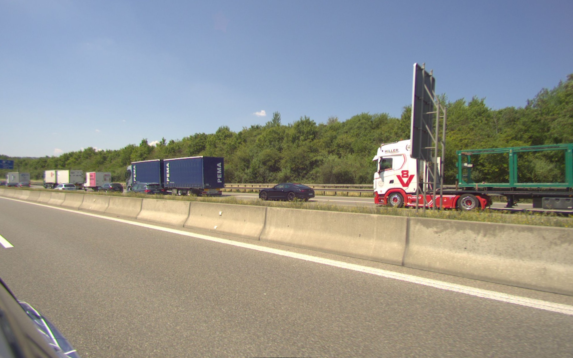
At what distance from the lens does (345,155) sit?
45.1 m

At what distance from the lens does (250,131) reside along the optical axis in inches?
2849

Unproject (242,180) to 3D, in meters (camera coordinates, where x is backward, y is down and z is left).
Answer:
(-52.91, 0.45, 7.10)

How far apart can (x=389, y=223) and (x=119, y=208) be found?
40.3 ft

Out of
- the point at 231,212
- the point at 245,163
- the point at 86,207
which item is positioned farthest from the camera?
the point at 245,163

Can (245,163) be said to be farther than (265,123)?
No

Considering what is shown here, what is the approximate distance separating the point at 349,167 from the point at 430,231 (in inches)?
1489

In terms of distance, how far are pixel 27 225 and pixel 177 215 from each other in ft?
18.4

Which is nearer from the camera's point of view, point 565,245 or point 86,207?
point 565,245

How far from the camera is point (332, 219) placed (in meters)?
6.27

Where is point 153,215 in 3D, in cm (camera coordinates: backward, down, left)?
(-1121, 138, 485)

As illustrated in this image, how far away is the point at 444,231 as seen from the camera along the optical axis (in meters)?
4.82

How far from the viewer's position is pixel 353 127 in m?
50.2

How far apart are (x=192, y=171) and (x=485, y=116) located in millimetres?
35951

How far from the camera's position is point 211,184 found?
2960 centimetres

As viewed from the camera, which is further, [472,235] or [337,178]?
[337,178]

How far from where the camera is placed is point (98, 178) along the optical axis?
4866 cm

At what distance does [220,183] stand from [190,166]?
3533 millimetres

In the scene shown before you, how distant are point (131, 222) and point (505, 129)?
124ft

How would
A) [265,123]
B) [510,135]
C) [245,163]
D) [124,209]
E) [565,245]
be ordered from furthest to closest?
[265,123], [245,163], [510,135], [124,209], [565,245]

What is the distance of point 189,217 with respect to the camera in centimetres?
963

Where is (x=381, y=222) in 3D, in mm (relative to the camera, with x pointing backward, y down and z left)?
(-5523, 798, -1839)

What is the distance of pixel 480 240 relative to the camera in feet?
14.7
